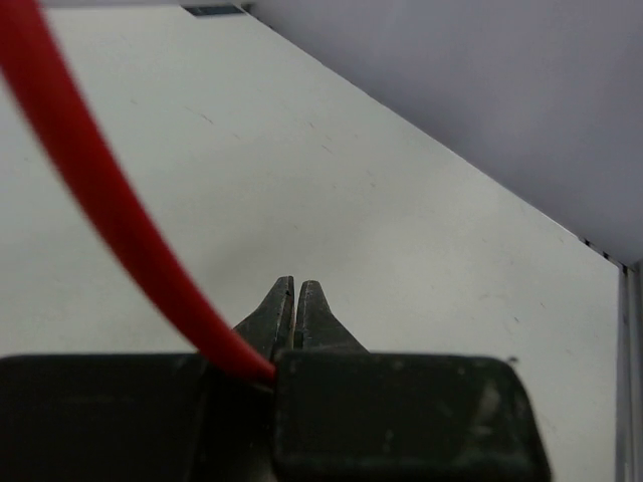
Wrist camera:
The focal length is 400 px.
> Tell me if the spot at <559, 260> is nearer to the camera than 760mm. Reply YES or NO.
YES
> i need the depth for the spot at <522, 47>
approximately 519mm
> Q: distance between the grey wall located at <482, 80> and the spot at <211, 115>?
approximately 393mm
> distance the spot at <522, 47> and the spot at <431, 121>
approximately 154mm
